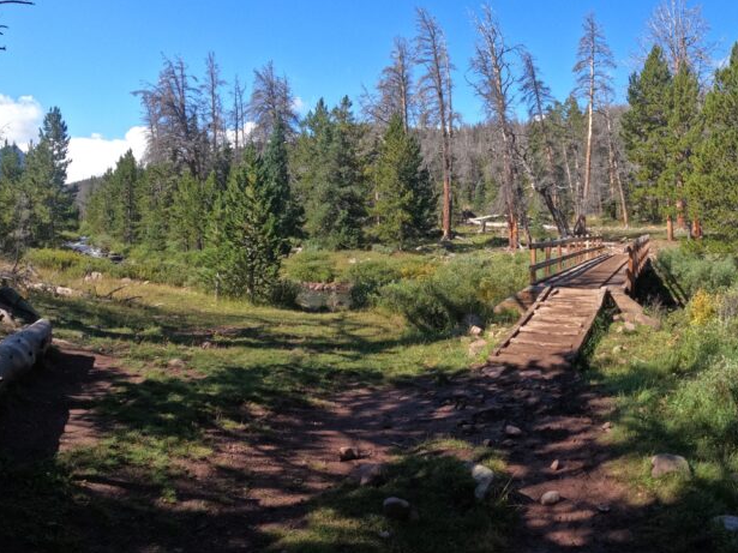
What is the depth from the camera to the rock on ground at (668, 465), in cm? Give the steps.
Edge pixels: (650, 469), (690, 466)
Real span across the line of sight ≈ 34.3 cm
Apparent span = √((690 - 650)² + (469 - 466)²) = 40 px
Focal length ≈ 650 px
Distance from the camera = focal length · real span / apparent span = 650 · 34.3 / 40 = 557.4 cm
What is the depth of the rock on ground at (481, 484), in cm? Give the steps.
Edge pixels: (482, 463), (482, 499)
Real span across the line of sight ≈ 31.6 cm
Apparent span = 499 - 463 = 36 px
Distance from the camera = focal length · real span / apparent span = 650 · 31.6 / 36 = 570.6 cm
